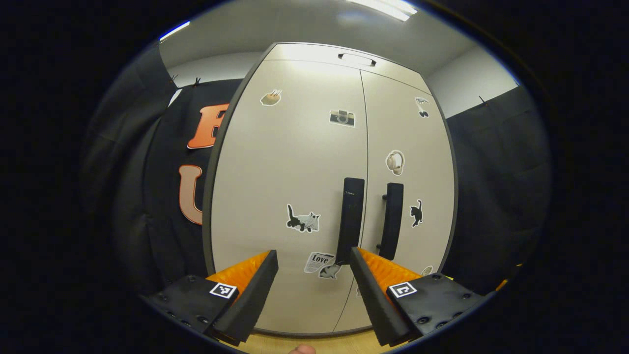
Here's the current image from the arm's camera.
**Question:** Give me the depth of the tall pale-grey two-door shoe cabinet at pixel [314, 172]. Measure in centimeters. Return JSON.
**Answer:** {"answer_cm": 25.3}

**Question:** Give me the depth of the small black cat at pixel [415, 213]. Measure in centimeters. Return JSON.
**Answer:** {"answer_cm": 25.4}

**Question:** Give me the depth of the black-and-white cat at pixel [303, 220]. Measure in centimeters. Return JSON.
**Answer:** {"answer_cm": 23.9}

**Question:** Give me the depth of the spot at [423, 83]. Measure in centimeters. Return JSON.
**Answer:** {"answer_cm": 33.4}

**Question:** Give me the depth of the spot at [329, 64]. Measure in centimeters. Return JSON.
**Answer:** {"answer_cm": 31.2}

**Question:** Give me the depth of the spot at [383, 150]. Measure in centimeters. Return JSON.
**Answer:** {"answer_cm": 26.4}

